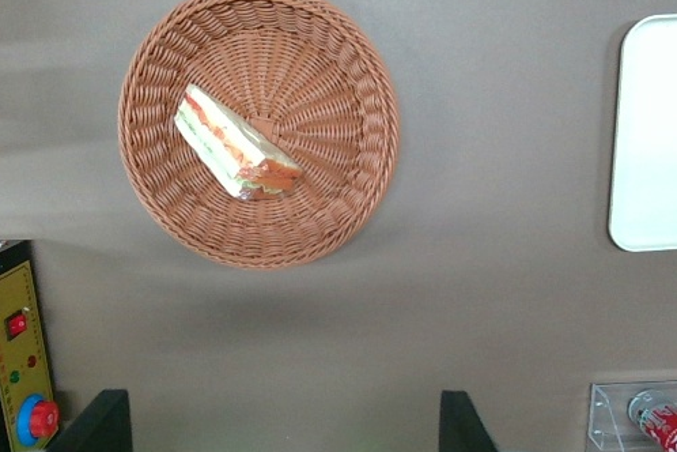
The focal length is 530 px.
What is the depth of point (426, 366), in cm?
66.9
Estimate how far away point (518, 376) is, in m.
0.673
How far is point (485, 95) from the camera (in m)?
0.589
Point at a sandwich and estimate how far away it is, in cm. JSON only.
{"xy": [237, 146], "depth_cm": 49.5}
